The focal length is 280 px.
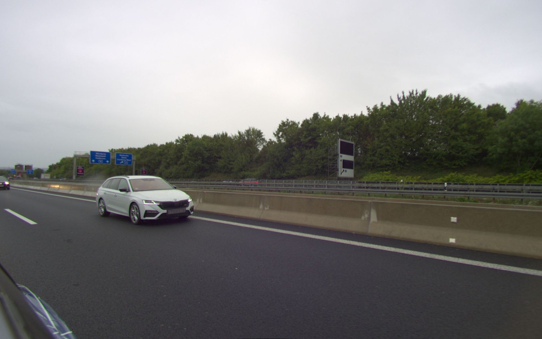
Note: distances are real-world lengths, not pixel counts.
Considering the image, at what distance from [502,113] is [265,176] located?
40176 mm

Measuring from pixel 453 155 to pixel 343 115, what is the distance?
1891 cm

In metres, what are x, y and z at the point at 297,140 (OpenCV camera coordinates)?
(6.33, -5.54, 57.75)

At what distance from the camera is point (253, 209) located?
9441mm

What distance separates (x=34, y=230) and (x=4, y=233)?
63cm

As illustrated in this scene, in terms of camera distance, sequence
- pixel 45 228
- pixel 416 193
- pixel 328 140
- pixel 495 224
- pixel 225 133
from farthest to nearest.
1. pixel 225 133
2. pixel 328 140
3. pixel 416 193
4. pixel 45 228
5. pixel 495 224

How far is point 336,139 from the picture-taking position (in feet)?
173

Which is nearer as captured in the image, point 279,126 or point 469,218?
point 469,218

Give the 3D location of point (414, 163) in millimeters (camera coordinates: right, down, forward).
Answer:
(22308, -798, 42506)

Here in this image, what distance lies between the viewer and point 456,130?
129ft

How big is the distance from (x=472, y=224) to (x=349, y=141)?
40709 mm

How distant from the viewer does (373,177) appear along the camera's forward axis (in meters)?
41.3

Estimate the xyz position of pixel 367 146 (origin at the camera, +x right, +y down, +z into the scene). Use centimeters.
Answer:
(1659, -348, 4656)

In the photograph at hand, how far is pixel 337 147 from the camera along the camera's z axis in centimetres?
4301

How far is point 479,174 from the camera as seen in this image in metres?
36.3

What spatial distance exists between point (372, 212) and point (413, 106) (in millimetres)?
39902

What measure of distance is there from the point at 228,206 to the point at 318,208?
3.76m

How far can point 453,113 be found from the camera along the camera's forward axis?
38398 millimetres

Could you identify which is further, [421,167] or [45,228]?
[421,167]

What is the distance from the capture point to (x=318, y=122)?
5375cm

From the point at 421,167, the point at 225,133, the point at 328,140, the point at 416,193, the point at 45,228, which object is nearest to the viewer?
the point at 45,228

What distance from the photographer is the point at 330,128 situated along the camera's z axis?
168 feet

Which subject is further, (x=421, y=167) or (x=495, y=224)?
(x=421, y=167)
